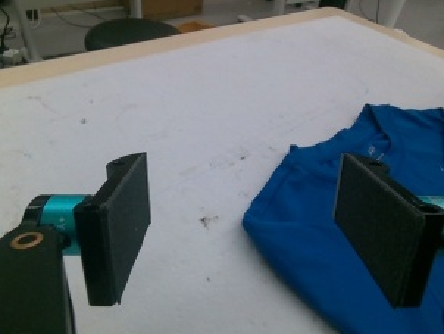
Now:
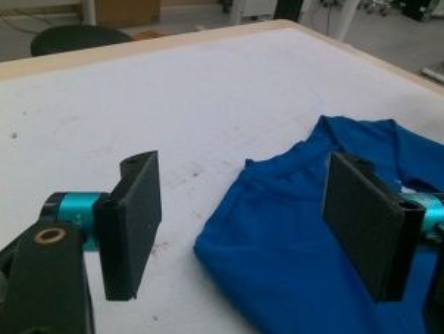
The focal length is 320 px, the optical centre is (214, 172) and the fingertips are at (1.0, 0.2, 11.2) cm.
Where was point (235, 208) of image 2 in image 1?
[279, 188]
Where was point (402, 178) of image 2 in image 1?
out of view
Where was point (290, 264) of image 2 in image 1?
[330, 240]
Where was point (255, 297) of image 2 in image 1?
[296, 268]
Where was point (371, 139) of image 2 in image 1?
[417, 127]
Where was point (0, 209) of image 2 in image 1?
[76, 183]
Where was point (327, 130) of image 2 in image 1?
[371, 118]
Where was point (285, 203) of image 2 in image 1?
[328, 186]
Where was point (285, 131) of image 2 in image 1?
[330, 119]
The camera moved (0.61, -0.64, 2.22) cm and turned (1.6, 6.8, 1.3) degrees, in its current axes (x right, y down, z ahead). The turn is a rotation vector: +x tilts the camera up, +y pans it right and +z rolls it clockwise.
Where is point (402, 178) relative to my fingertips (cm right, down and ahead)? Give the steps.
Match in image 1: out of view, so can't triangulate
Estimated depth ≈ 29.5 cm
Right of the camera = (x − centre x) × depth ÷ focal length = (402 − 214) × 29.5 ÷ 320 = 17.3 cm
Down from the camera = (y − centre y) × depth ÷ focal length = (178 − 172) × 29.5 ÷ 320 = 0.6 cm
From the fingertips = (right, down, depth) − fingertips = (17.3, 0.6, 29.5) − (1.0, 0.2, 11.2) = (16.3, 0.4, 18.3) cm
Between the fingers? no
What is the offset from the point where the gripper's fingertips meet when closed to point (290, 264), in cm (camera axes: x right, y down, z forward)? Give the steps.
Match in image 1: (330, 240)
Lens distortion: small
Corrected for the turn = (330, 240) rotated by (-1.6, -6.8, -1.3) degrees = (291, 245)
Disparity in y = 245 − 264 = -19 px
Pixels from centre = 245 − 172 = 73 px
Depth = (focal length × move down − pixels from centre × move ahead) ÷ disparity = (320 × (-0.64) − 73 × 2.22) ÷ (-19) = (-204.8 − 162.06) ÷ (-19) = -366.86 ÷ (-19) = 19.3 cm
Right of the camera = (x − centre x) × depth ÷ focal length = (290 − 214) × 19.3 ÷ 320 = 4.6 cm
Down from the camera = (y − centre y) × depth ÷ focal length = (264 − 172) × 19.3 ÷ 320 = 5.5 cm
From the fingertips = (right, down, depth) − fingertips = (4.6, 5.5, 19.3) − (1.0, 0.2, 11.2) = (3.6, 5.3, 8.1) cm
Between the fingers? no
